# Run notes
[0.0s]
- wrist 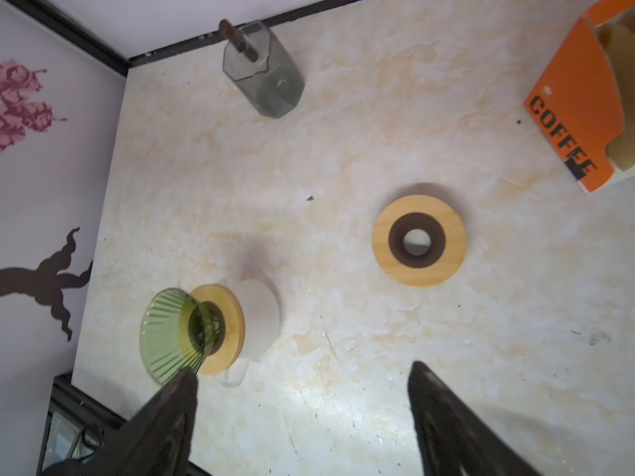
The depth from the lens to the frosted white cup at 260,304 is 36 cm.
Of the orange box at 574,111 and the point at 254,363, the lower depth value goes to the orange box at 574,111.
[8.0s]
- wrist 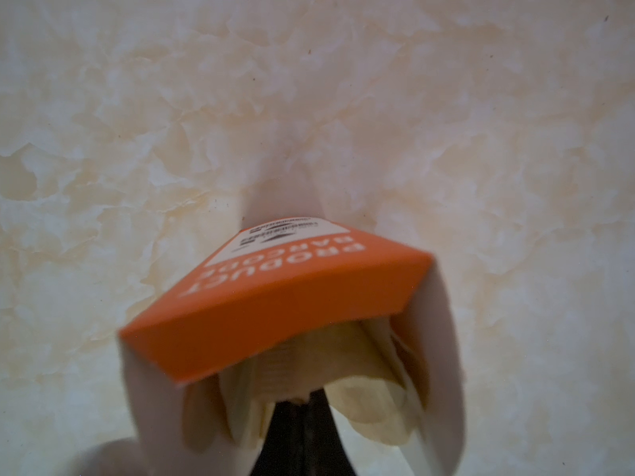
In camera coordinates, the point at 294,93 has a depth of 15 cm.
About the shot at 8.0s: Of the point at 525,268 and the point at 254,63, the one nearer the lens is the point at 254,63.
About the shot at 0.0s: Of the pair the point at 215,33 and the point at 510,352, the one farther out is the point at 215,33.
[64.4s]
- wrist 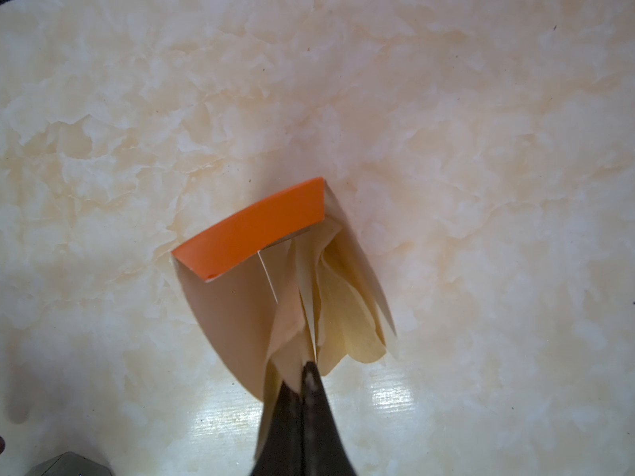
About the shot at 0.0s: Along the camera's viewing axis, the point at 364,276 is 36 cm out.
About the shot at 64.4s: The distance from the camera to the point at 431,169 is 19 cm.
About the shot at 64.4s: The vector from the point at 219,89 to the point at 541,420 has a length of 33 cm.
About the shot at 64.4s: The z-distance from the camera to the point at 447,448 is 22 cm.
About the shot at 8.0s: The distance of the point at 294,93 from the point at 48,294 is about 19 cm.
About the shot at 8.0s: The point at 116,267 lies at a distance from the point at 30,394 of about 10 cm.
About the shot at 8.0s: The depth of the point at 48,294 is 16 cm.
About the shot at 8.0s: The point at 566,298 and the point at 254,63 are 23 cm apart.
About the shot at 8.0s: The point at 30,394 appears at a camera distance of 16 cm.
